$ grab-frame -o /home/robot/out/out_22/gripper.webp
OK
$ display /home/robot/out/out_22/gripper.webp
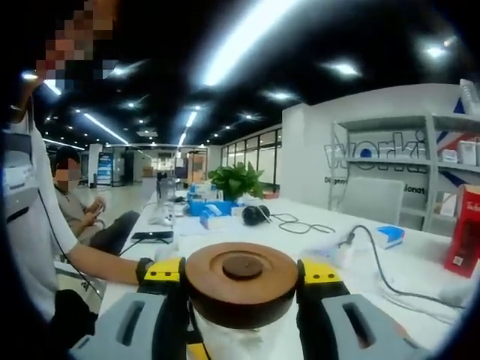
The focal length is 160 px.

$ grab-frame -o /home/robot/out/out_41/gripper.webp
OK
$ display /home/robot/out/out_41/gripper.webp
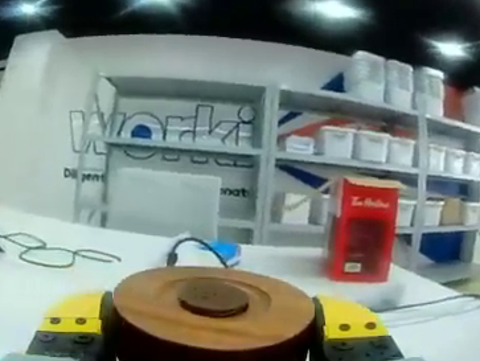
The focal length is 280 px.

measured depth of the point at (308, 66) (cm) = 286.4
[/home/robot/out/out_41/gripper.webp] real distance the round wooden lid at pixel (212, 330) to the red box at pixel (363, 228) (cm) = 65.9
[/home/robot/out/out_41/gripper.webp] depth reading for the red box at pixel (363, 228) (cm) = 65.0
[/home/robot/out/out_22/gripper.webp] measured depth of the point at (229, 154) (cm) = 609.6
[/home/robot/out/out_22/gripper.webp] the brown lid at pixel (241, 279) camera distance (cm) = 8.3
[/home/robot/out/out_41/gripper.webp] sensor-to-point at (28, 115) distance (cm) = 236.2
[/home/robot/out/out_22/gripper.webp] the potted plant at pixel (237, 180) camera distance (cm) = 93.8
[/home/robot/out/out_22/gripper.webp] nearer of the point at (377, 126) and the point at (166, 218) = point at (166, 218)
